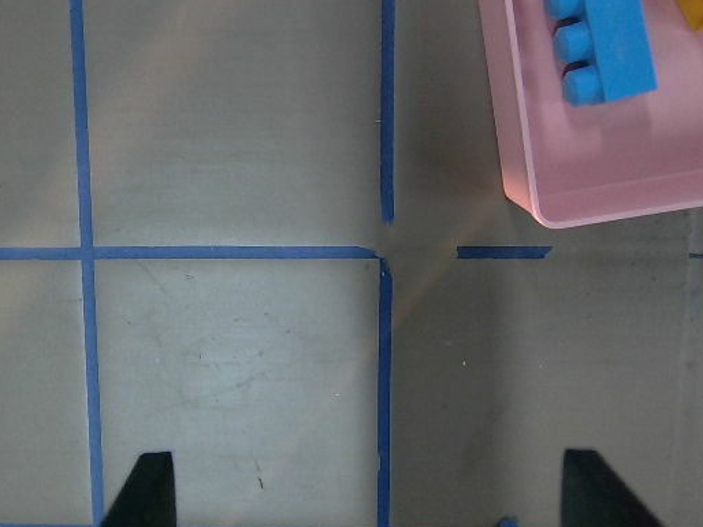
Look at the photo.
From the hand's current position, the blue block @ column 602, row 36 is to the right.
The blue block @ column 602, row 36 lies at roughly 447 millimetres from the camera.
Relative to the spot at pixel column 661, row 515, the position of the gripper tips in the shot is higher.
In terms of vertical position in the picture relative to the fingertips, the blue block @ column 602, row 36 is further up.
